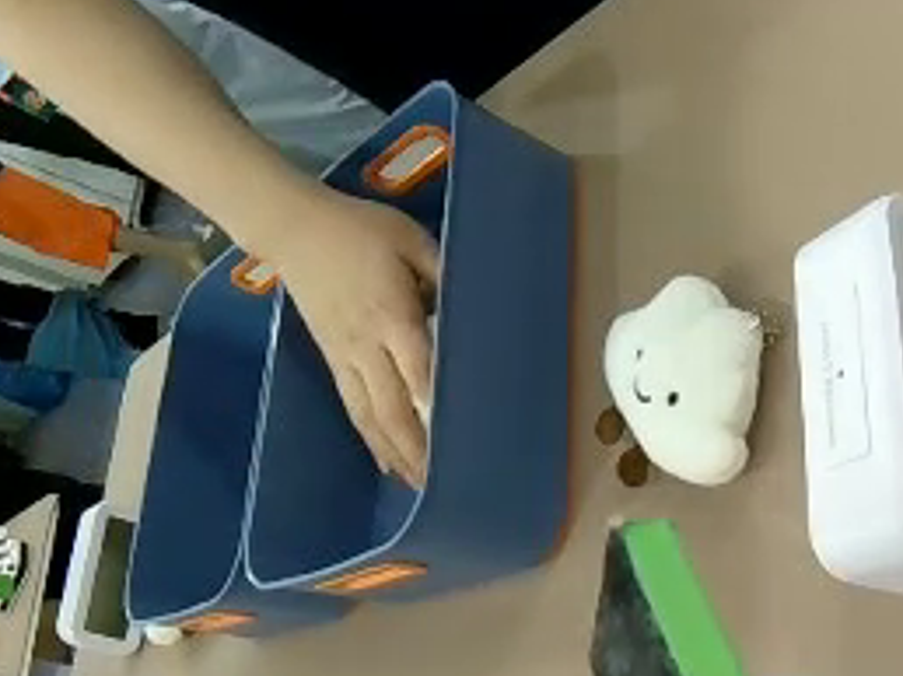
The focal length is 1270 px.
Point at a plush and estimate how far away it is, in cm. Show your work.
Location: (680, 359)
Endpoints: (665, 471), (695, 277)
Size in the image = sqrt((695 - 665)^2 + (471 - 277)^2) = 196 px
Actual size: about 9.2 cm
Distance from the camera = focal length * actual size / size in the image = 1270 * 9.2 / 196 = 59.6 cm
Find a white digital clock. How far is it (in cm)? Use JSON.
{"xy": [897, 323], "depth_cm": 41.2}
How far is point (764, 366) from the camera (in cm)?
55.7
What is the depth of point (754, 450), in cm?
54.4
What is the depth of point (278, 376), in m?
0.801
